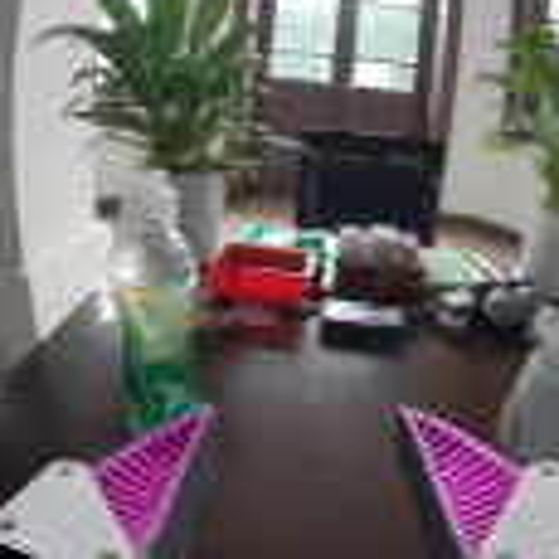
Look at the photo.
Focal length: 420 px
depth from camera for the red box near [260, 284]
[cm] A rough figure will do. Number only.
60
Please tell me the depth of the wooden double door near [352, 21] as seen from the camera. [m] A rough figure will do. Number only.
3.20
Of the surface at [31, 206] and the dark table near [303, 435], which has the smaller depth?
dark table near [303, 435]
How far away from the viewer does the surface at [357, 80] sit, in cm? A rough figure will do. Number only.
343
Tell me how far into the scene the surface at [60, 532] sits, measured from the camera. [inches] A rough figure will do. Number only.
3
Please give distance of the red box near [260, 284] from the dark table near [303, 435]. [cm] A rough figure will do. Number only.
26
